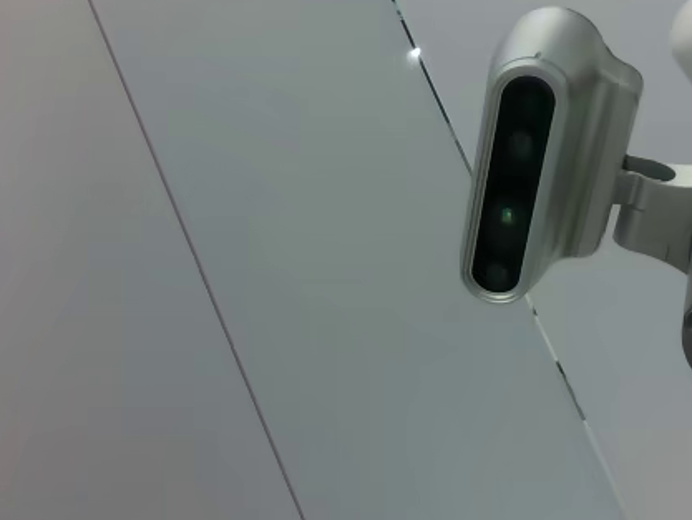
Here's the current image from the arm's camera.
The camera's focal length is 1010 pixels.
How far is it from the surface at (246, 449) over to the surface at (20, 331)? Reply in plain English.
In the real scene, the surface at (246, 449) and the surface at (20, 331) are separated by 16.8 cm, point to point.
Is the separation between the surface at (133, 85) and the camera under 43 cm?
Nope
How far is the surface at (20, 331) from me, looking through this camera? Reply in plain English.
The depth at the surface at (20, 331) is 54.6 cm.
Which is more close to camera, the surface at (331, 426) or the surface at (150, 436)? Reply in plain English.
Of the surface at (331, 426) and the surface at (150, 436), nearest the camera position is the surface at (150, 436).
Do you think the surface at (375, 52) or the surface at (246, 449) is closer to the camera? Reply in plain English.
Depth-wise, of the surface at (375, 52) and the surface at (246, 449), the nearer is the surface at (246, 449).
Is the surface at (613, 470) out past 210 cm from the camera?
Nope
